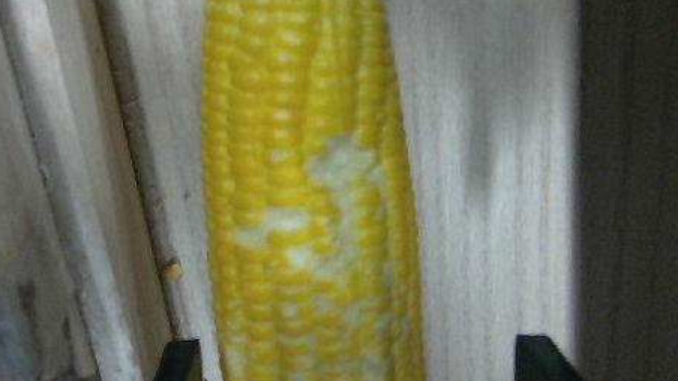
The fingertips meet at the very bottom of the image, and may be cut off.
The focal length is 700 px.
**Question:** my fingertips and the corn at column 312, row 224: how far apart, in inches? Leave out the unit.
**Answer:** 2.5

